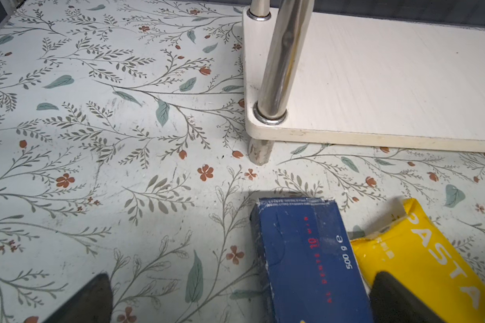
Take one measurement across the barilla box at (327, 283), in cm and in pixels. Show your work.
True span ~ 6.8 cm
Edge pixels: (268, 297), (360, 276)
Span in pixels = sqrt((360 - 268)**2 + (297 - 276)**2) = 94 px
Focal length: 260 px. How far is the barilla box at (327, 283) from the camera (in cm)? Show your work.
Distance = focal length * true span / span in pixels = 260 * 6.8 / 94 = 18.8 cm
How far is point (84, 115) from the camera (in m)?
0.290
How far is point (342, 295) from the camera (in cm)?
17.6
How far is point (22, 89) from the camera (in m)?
0.302
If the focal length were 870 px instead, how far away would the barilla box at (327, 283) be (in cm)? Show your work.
Distance = focal length * true span / span in pixels = 870 * 6.8 / 94 = 62.9 cm
